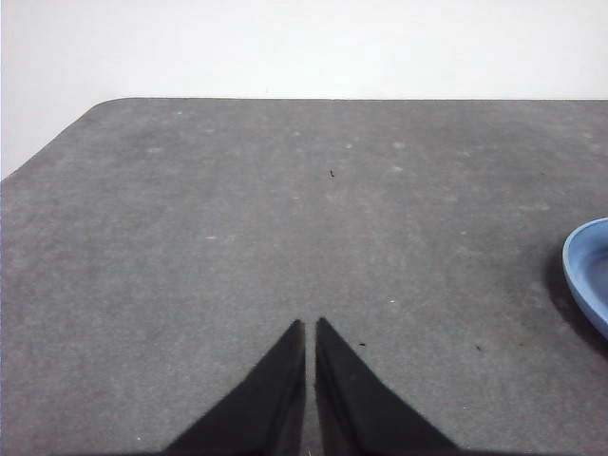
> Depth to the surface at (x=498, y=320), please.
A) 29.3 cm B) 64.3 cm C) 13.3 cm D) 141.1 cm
A)
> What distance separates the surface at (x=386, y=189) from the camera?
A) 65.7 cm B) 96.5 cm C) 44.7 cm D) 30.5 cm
C)
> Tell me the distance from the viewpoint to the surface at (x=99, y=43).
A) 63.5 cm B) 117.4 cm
A)
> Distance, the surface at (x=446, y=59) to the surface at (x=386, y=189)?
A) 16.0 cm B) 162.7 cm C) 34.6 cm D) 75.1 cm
C)
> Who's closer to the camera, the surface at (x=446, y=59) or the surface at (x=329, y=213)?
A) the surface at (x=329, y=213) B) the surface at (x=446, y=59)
A)
